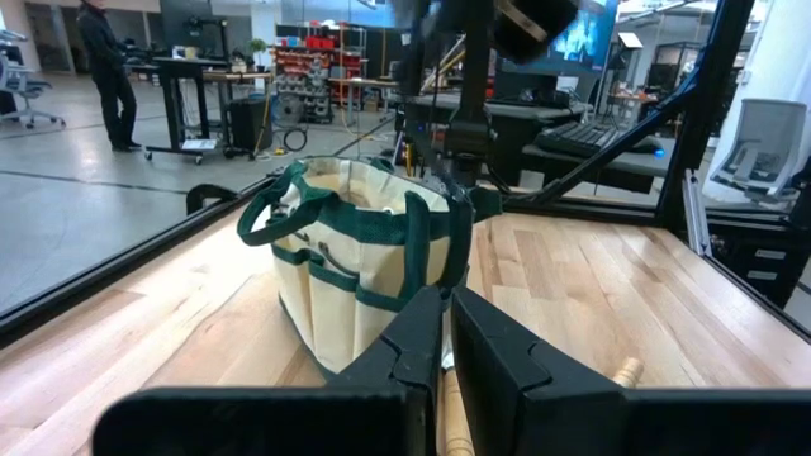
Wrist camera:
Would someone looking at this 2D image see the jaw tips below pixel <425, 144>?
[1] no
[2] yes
[2] yes
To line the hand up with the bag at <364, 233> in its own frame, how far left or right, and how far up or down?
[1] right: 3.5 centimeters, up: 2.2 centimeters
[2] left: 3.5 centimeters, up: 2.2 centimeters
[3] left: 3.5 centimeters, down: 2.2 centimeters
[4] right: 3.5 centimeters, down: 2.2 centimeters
[3] left: 3.5 centimeters, down: 2.2 centimeters
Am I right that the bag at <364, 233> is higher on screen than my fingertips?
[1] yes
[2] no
[1] yes
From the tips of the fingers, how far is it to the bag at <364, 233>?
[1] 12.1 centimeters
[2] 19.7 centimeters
[1] 12.1 centimeters
